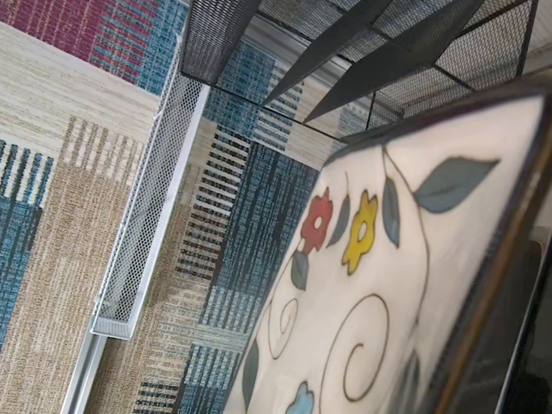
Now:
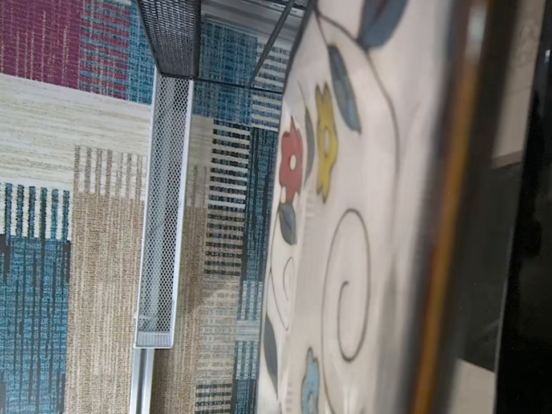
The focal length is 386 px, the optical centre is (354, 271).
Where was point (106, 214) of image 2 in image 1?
[87, 190]
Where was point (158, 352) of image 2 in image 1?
[110, 341]
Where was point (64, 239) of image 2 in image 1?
[36, 205]
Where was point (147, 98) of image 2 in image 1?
[156, 89]
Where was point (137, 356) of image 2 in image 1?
[88, 341]
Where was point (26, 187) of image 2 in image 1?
[8, 144]
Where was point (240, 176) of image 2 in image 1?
[231, 184]
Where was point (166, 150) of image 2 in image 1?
[166, 143]
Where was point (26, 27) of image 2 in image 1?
out of view
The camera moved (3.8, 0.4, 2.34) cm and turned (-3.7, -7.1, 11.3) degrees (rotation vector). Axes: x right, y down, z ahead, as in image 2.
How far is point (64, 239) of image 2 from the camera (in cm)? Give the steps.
Match in image 1: (36, 205)
Lens distortion: small
Without the rotation = (36, 205) rotated by (3.7, 7.1, -11.3) degrees = (99, 241)
Shift in x = 99 - 64 = 35 px
Pixels from centre = 99 - 354 = -255 px
Depth = (focal length * move right - pixels from centre * move ahead) / shift = (386 * 3.8 - (-255) * 2.34) / 35 = (1466.8 - (-596.7)) / 35 = 2063.5 / 35 = 59.0 cm
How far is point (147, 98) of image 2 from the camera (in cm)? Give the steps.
Match in image 1: (156, 89)
Lens distortion: small, but non-square pixels can throw off triangulation
Depth: about 61.0 cm
